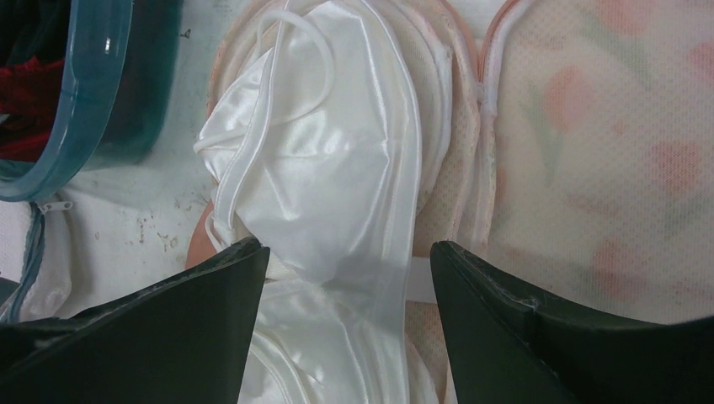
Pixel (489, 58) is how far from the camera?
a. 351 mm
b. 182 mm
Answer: b
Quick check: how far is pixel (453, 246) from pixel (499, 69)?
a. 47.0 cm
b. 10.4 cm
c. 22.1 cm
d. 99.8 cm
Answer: b
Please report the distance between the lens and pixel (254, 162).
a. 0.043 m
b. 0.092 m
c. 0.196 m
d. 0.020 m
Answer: c
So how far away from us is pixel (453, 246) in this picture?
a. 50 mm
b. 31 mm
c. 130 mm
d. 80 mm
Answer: c
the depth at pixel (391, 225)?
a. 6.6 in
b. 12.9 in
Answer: a
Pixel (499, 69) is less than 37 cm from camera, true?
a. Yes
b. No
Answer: a
